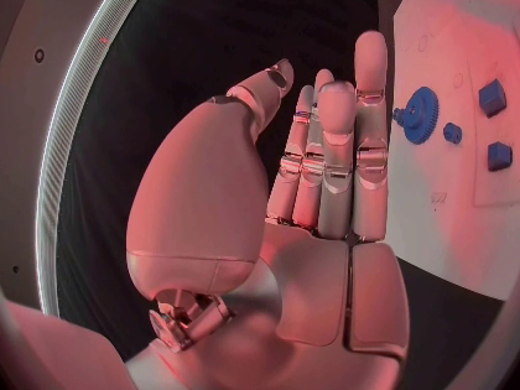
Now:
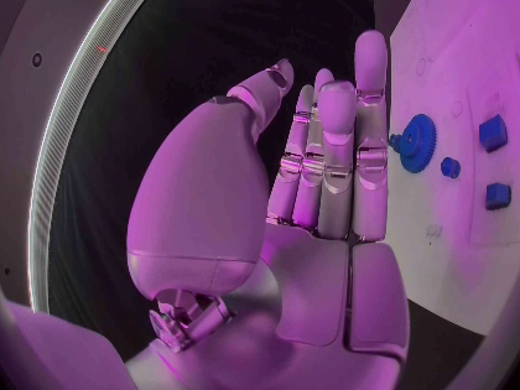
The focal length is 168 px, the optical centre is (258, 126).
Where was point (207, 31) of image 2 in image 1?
[209, 16]
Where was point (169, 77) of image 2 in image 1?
[172, 63]
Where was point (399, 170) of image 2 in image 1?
[403, 142]
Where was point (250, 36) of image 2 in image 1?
[253, 19]
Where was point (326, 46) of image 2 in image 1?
[329, 28]
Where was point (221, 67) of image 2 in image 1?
[224, 51]
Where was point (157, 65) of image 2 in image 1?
[161, 51]
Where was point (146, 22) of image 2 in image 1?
[148, 11]
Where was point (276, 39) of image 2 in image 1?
[279, 21]
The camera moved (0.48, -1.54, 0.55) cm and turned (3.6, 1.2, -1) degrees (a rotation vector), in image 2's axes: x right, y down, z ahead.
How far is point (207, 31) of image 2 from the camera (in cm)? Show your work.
Same point in image 1: (209, 16)
Lens distortion: too large to triangulate
Depth by eye ≈ 76.3 cm
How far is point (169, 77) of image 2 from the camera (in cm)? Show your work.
Same point in image 1: (172, 63)
Lens distortion: too large to triangulate
Depth by eye ≈ 71.8 cm
